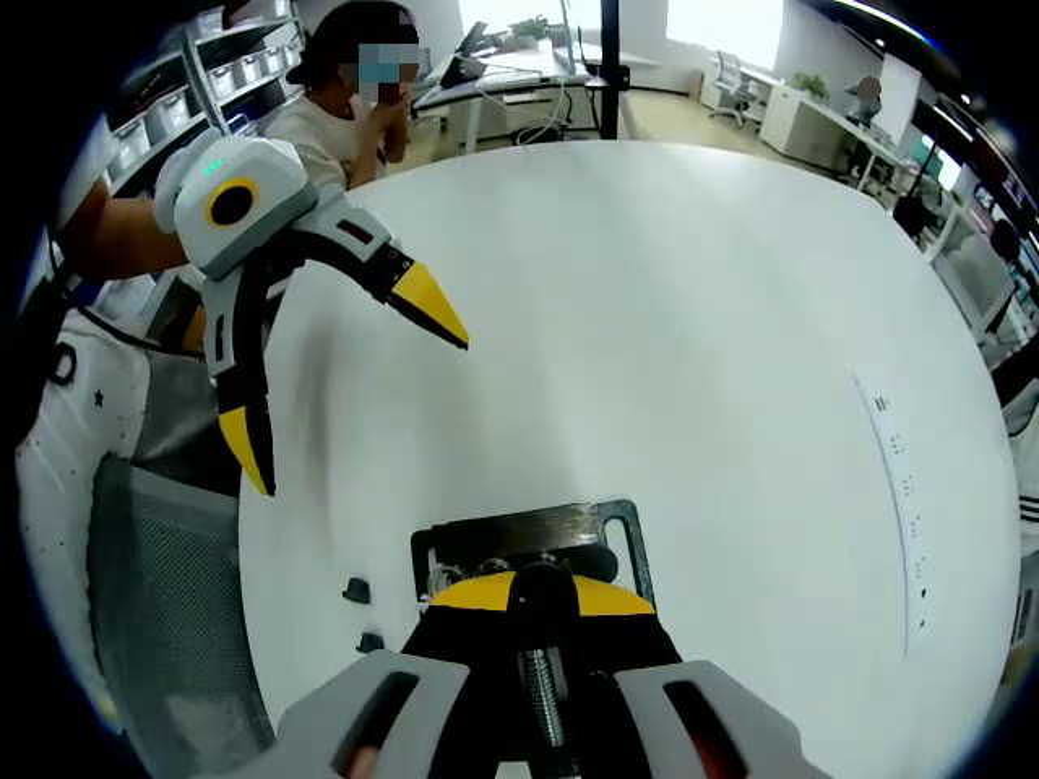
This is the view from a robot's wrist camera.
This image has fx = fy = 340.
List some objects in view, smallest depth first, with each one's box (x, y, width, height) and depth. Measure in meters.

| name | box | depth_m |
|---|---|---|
| small black plastic part | [356, 631, 29, 23] | 0.162 |
| small black plastic part | [343, 578, 29, 27] | 0.176 |
| white desk | [240, 141, 780, 638] | 0.250 |

